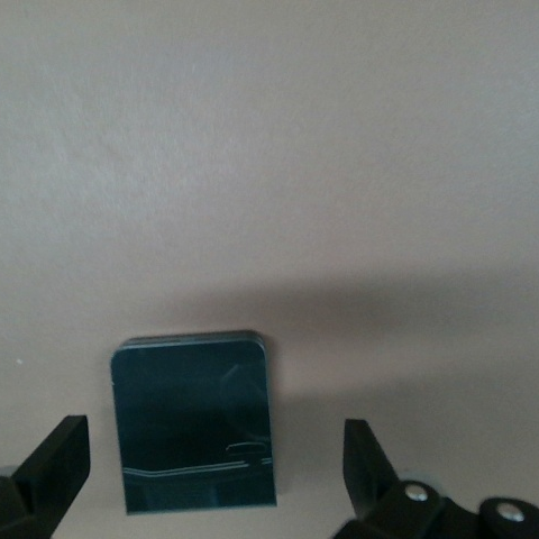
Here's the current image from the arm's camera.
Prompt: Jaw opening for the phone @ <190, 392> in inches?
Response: 2.8 in

